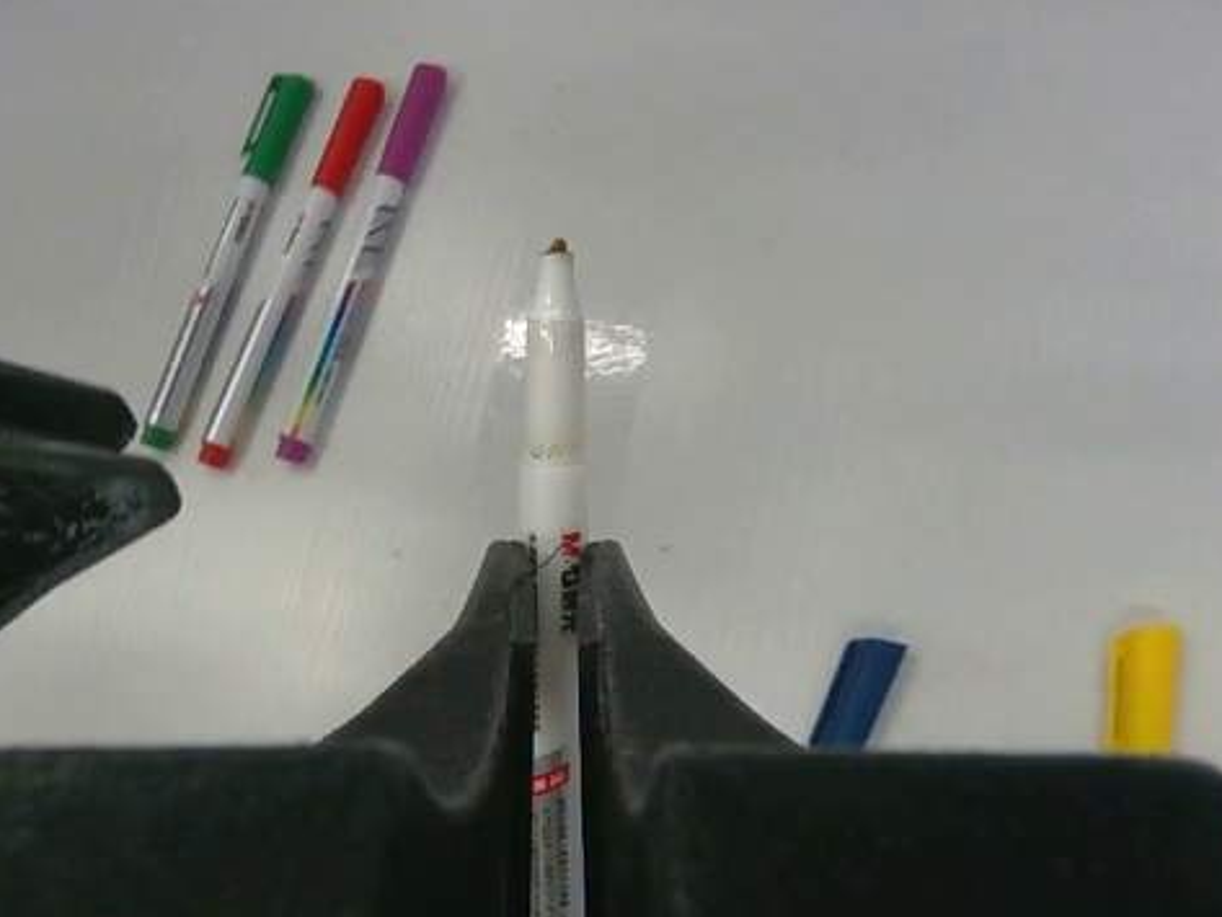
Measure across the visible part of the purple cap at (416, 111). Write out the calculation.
True span ≈ 4.0 cm
Opposite edges: (393, 175), (434, 66)
Span in the image = √((434 - 393)² + (175 - 66)²) = 116 px
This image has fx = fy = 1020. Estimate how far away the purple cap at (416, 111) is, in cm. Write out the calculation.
Distance = focal length · true span / span in the image = 1020 · 4.0 / 116 = 35.2 cm
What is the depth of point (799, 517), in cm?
28.2
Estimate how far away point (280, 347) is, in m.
0.342
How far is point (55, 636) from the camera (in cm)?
34.2
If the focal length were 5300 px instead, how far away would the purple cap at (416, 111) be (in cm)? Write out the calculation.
Distance = focal length · true span / span in the image = 5300 · 4.0 / 116 = 182.8 cm
